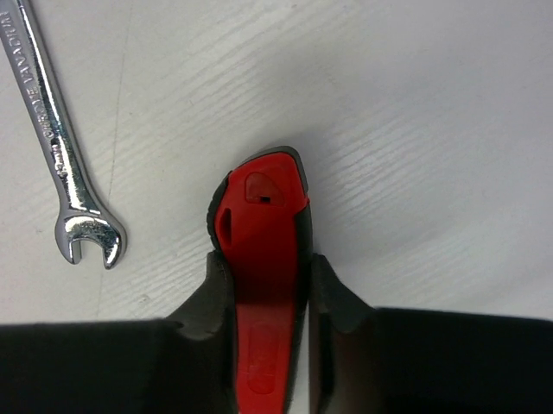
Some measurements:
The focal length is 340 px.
1. From where this photo was taken, how far away is the pliers at column 259, row 194? A rough figure will do. Don't use digits.
twelve centimetres
2. How far into the scene is pixel column 136, row 196, counting from the camera? A rough figure will do. Don't use digits.
fourteen centimetres
3. What's the distance to pixel column 279, row 346 from the camera position? A rough figure will do. Don't use digits.
thirteen centimetres
4. In three-dimensional space, how far apart are the pliers at column 259, row 194 and pixel column 340, row 183? A rough figure will do. Don't use digits.
four centimetres
5. How far does pixel column 340, row 183 lie from the point of view of this shot? A rough figure will do. Don't use digits.
fourteen centimetres
